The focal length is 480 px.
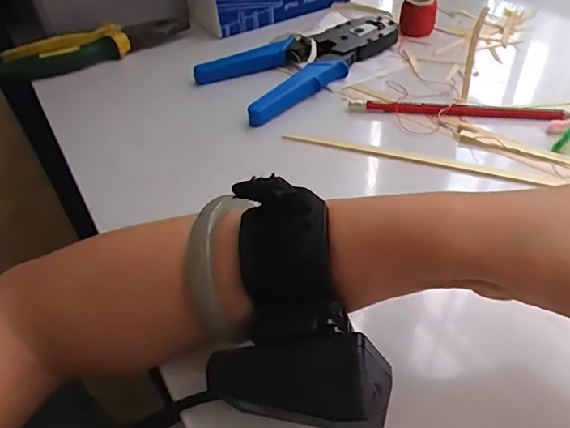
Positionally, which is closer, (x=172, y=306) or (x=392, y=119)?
(x=172, y=306)

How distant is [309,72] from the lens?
41.5 centimetres

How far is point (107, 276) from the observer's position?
0.20 metres

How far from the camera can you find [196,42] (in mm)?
504

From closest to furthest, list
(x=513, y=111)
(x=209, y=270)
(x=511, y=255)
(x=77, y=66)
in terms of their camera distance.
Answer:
(x=511, y=255) → (x=209, y=270) → (x=513, y=111) → (x=77, y=66)

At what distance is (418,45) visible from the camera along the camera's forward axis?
0.48 m

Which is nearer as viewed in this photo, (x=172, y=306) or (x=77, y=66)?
(x=172, y=306)

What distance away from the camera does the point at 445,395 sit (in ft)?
0.68

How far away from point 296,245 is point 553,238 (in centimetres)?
8.6

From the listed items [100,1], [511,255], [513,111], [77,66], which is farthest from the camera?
[100,1]

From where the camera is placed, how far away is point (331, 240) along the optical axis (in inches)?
7.03

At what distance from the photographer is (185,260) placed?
195 mm

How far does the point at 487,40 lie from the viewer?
18.41 inches

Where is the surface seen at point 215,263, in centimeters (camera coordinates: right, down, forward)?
(-2.8, 2.0, 19.2)

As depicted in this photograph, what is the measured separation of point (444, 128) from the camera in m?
0.37

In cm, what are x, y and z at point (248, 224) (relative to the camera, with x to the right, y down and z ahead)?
(-1.5, 0.4, 19.3)

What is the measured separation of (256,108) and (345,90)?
0.281 feet

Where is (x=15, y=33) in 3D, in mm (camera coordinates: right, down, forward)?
(-334, -224, 604)

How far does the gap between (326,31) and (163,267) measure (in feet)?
1.16

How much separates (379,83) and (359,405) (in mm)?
324

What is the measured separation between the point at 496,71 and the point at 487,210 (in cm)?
33.2

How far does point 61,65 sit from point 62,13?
0.274 feet

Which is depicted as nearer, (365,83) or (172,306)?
(172,306)
